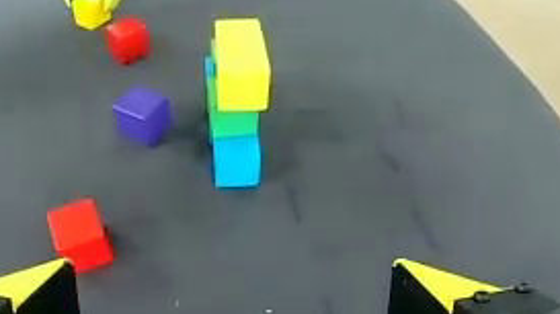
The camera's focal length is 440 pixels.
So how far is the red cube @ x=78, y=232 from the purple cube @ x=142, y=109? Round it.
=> 11cm.
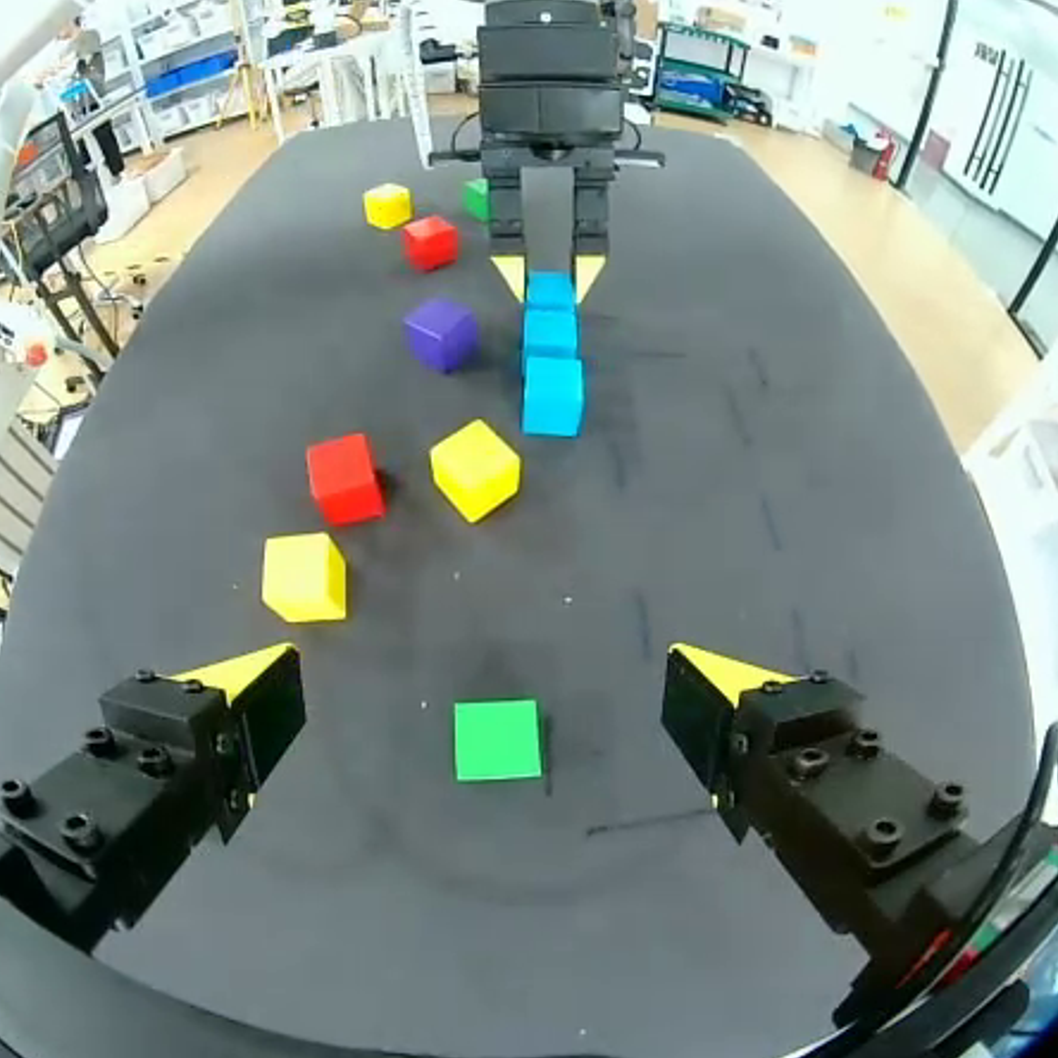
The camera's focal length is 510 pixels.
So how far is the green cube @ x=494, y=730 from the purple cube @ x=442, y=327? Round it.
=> 21cm.
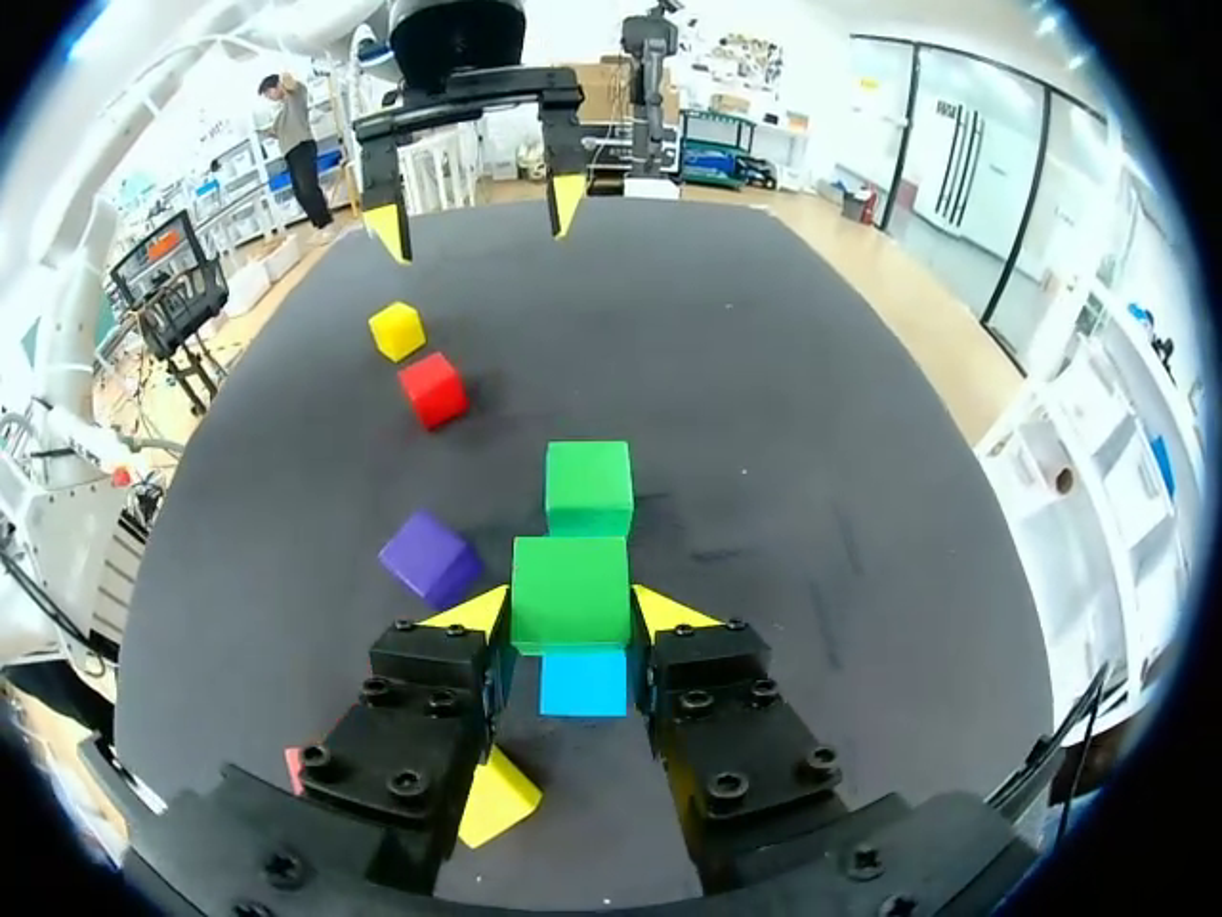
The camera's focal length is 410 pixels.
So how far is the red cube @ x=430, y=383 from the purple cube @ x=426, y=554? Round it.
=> 11cm.
